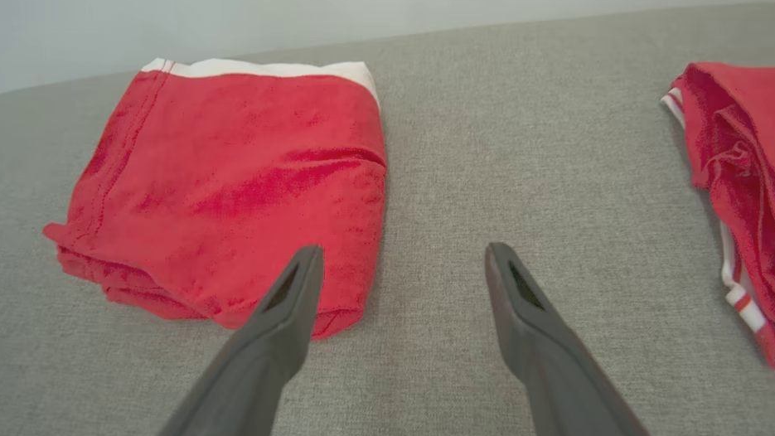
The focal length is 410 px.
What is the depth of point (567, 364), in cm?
7.3
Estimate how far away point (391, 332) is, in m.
0.196
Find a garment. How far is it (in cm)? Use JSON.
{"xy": [234, 180], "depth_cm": 20.9}
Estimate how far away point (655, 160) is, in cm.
23.3
